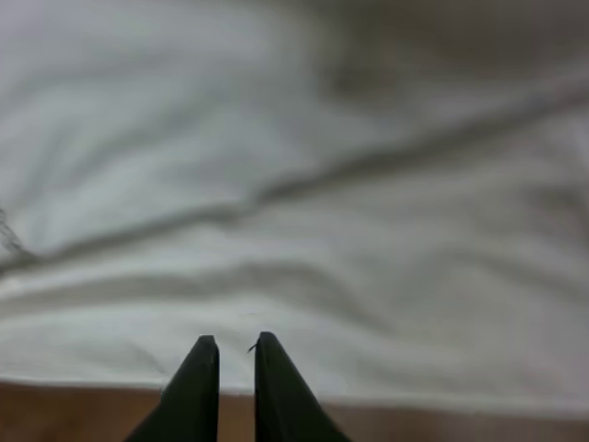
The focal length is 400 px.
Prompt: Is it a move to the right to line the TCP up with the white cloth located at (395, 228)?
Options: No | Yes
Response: Yes

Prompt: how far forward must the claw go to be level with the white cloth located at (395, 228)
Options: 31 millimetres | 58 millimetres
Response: 58 millimetres

